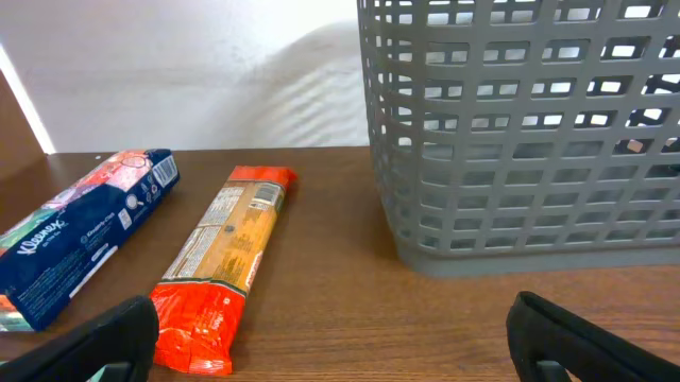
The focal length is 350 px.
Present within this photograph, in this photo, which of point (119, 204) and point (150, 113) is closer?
point (119, 204)

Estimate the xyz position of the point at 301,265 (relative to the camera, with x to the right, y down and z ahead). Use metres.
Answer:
(-0.041, 0.076, 0.357)

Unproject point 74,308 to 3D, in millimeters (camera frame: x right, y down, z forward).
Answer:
(-245, 107, 315)

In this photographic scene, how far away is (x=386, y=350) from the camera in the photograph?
0.270 metres

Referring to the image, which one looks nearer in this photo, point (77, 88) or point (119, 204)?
point (119, 204)

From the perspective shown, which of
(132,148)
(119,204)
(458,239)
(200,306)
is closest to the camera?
(200,306)

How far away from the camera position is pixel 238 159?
0.588m

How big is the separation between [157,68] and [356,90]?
1.068 feet

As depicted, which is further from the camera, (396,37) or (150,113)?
(150,113)

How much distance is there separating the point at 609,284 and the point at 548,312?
1.050 feet

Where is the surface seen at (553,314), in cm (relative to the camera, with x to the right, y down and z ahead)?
(4.9, 2.8, 7.9)

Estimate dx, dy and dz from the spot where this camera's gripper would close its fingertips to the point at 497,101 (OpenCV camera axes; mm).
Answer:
(101, -92, 124)

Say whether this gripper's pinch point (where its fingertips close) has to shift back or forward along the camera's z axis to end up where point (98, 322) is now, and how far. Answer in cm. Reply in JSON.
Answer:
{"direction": "back", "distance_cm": 2.2}

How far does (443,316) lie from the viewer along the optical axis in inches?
11.69

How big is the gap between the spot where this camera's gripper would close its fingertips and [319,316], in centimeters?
21.9

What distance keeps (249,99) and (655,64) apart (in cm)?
51.7

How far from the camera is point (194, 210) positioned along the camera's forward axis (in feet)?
1.484

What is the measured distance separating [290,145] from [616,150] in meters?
0.480

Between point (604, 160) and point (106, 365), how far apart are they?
0.999 feet

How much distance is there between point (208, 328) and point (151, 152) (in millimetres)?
301

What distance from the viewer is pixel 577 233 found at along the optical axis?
0.311 m

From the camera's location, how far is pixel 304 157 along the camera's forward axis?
585mm

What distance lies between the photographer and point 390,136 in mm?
269

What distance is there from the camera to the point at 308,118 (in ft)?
1.965

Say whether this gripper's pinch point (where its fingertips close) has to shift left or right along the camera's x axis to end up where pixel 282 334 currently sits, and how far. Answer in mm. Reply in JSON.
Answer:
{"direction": "left", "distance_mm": 48}

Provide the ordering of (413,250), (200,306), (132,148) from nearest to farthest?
(200,306)
(413,250)
(132,148)

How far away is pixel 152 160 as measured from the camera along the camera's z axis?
451 millimetres
